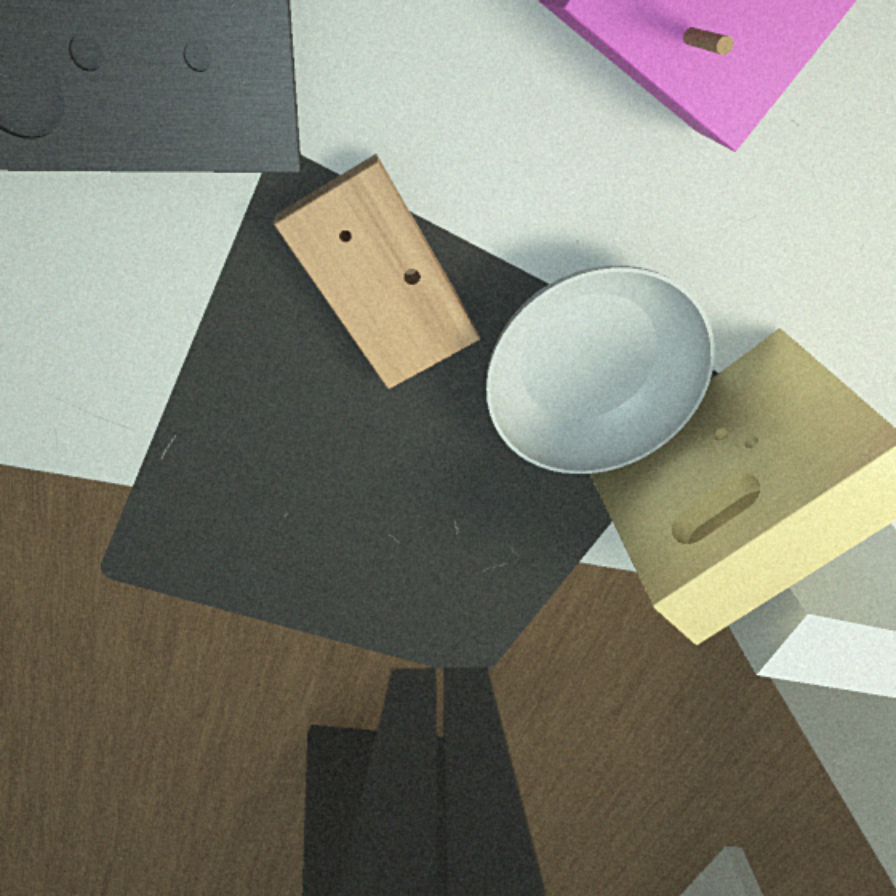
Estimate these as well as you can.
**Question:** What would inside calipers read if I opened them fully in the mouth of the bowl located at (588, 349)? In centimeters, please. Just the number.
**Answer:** 12.4

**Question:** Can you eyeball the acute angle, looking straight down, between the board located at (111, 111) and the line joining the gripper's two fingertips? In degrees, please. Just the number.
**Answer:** 2

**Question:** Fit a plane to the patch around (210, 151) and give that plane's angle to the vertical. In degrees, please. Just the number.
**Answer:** 90

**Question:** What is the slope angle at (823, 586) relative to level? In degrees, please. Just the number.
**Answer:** 90

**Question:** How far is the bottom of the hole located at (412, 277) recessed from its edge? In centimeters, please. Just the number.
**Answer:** 1.5

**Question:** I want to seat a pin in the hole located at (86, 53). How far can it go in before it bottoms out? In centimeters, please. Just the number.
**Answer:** 0.4

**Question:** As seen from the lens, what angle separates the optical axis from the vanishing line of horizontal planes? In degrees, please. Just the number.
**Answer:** 55

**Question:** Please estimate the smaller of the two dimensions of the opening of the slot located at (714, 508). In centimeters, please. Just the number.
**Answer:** 2.5

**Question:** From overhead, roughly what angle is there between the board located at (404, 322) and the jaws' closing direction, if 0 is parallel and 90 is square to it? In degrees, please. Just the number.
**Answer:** 62

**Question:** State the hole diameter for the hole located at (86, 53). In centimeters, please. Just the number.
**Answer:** 1.4

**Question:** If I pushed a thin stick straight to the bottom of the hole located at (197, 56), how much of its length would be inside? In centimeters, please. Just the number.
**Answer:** 0.4

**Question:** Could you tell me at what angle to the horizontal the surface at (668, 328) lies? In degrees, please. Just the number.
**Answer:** 31

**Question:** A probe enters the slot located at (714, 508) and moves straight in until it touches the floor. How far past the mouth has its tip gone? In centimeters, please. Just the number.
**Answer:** 1.8

